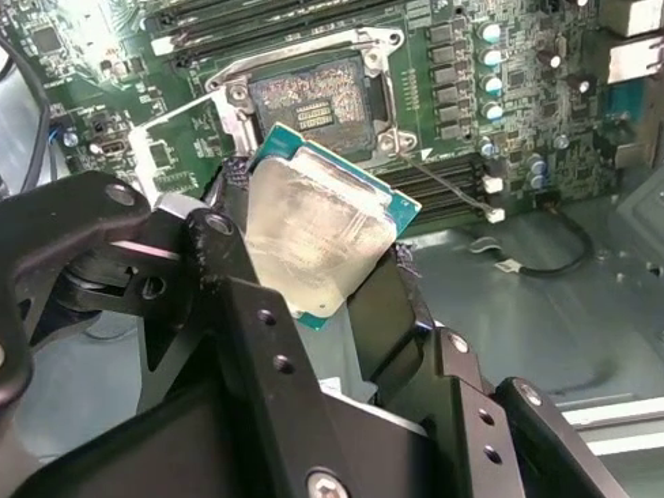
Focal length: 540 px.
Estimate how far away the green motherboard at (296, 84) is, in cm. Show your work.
Actual size ~ 30.2 cm
Edges: (46, 84), (641, 84)
Size in pixels = 641 - 46 = 595 px
Distance = focal length * actual size / size in pixels = 540 * 30.2 / 595 = 27.4 cm
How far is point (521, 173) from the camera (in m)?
0.307
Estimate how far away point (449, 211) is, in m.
0.319
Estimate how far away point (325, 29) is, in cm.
26.3
